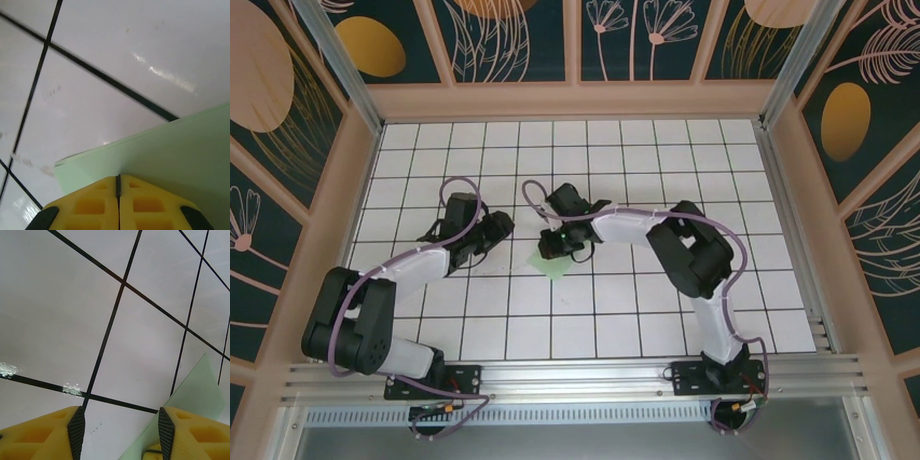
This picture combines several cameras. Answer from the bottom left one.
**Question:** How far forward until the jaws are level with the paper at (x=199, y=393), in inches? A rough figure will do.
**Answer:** ~5 in

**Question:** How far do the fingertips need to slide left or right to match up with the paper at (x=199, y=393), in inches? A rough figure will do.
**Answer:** 4 in to the right

